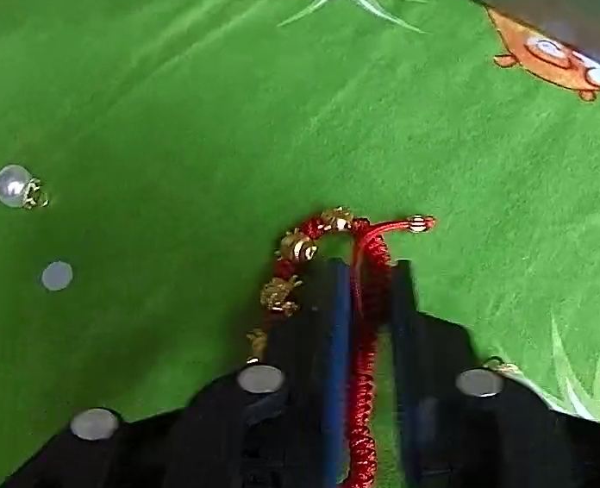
What's the z-distance of the surface at <68, 151> from the camera, in millimeters?
167 mm
is the surface at <404, 289> more distant from the lens than the surface at <241, 164>
True or false?
false
Estimate the distance that separates the surface at <584, 292> and the surface at <203, 255>. [millimeters]
101 mm
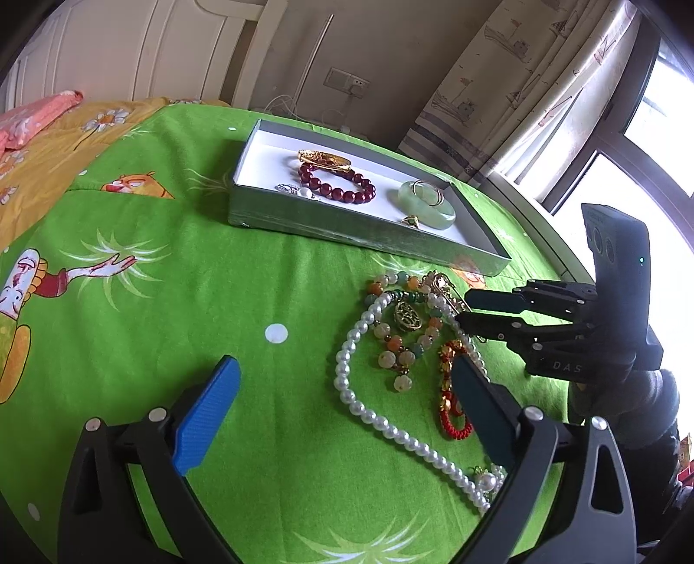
What's the z-distance of the surface at <440, 408> from the camera, in millimeters?
141 mm
is the surface at <145, 292> more distant from the lens than the surface at <354, 238>
True or false?
false
Estimate the distance that separates the surface at <145, 292> and the surface at <363, 162>. [millimeters]
291 mm
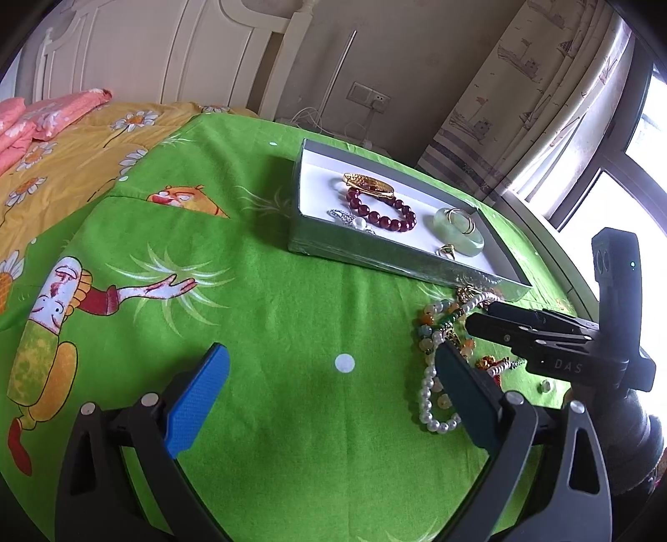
What's the z-distance of the surface at <357, 61> from the camera, in millimeters?
765 mm
is the surface at <421, 388> more distant from the lens than the surface at <252, 430>
True or false?
true
Estimate the distance that separates the surface at <219, 413> and the surface at <412, 479>. [millimeters]
107 mm
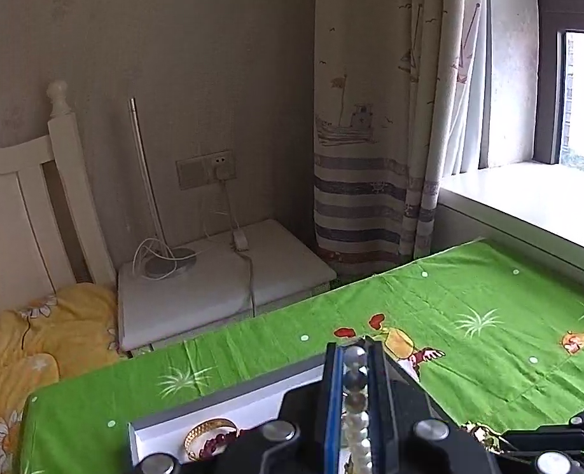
What's the z-distance of the surface at <89, 338> from the camera, in millimeters?
805 mm
is the surface at <264, 159> more distant from the lens than the surface at <352, 265>
True or false?
true
Estimate the distance that separates the surface at <157, 5> and the surface at <89, 338>. [millimeters]
855 mm
